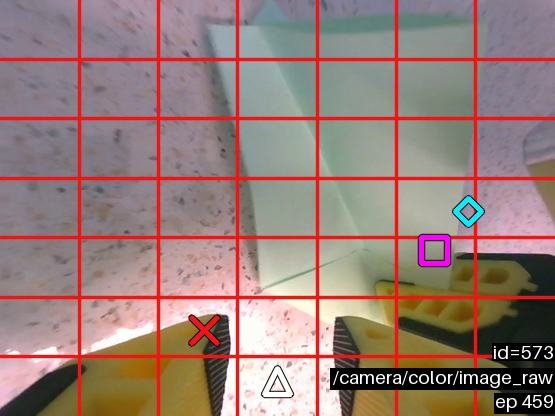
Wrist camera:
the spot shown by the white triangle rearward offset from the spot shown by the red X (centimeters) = 7
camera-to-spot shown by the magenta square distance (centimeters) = 14
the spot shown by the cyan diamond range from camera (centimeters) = 20
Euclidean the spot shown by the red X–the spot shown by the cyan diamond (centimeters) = 19
